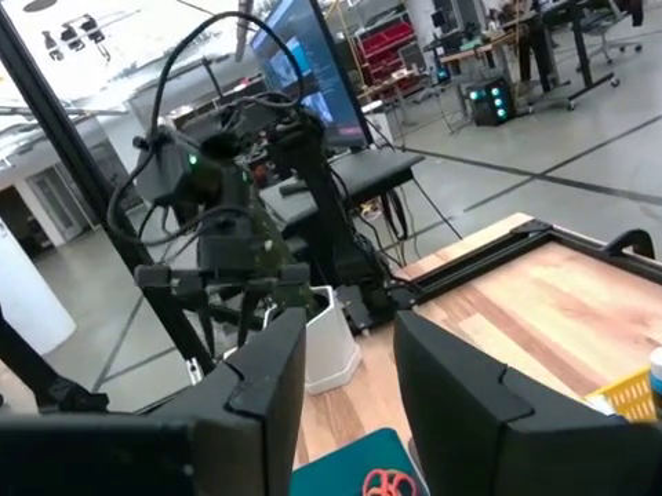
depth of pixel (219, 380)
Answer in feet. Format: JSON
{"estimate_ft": 0.2}
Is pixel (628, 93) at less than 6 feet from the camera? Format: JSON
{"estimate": false}
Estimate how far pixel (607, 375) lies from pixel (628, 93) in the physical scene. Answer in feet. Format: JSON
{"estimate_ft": 15.8}
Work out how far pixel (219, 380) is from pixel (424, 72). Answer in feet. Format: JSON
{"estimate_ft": 20.8}
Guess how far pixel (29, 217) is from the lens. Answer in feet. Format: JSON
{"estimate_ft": 17.1}
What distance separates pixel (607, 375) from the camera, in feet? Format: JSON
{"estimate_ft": 1.9}
